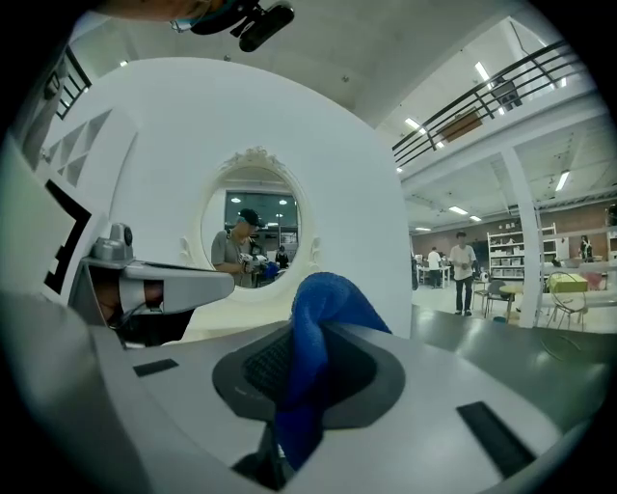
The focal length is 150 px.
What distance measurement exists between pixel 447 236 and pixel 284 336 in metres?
6.389

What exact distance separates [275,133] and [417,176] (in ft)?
10.042

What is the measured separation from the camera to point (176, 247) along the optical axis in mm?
490

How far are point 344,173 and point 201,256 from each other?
860 millimetres

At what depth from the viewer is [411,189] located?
2.700 metres

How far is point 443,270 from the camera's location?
3930 millimetres

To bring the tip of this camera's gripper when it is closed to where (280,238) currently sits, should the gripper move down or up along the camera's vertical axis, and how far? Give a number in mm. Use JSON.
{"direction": "up", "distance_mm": 94}

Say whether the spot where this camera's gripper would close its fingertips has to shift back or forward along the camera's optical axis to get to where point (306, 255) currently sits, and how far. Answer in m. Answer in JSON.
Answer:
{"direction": "forward", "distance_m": 0.559}

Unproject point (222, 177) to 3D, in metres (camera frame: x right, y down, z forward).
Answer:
(-0.421, -0.328, 0.575)

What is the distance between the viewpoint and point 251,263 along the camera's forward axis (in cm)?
64.0

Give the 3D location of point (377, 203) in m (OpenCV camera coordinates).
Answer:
(0.425, -0.290, 0.882)

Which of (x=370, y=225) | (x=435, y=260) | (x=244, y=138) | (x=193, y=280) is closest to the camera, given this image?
(x=193, y=280)

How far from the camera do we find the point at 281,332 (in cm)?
8.3

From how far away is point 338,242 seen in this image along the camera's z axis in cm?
75.7

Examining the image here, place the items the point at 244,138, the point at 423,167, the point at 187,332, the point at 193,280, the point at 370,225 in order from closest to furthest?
the point at 193,280 → the point at 187,332 → the point at 244,138 → the point at 370,225 → the point at 423,167

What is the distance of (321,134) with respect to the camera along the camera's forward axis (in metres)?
0.772

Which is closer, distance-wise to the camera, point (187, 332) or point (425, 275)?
point (187, 332)

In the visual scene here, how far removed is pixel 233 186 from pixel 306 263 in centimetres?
51.2

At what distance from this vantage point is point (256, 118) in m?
0.634

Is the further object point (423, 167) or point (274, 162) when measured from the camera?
point (423, 167)

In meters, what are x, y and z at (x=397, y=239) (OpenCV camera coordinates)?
(0.591, -0.053, 0.923)

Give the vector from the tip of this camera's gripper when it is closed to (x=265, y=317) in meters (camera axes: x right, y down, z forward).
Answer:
(-0.174, 0.220, 0.408)

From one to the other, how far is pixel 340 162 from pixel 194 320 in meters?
1.066

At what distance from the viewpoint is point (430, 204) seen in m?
3.341

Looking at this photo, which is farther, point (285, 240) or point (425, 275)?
point (425, 275)

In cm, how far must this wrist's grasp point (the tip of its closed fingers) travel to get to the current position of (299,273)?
54.9

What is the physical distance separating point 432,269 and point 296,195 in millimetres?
5531
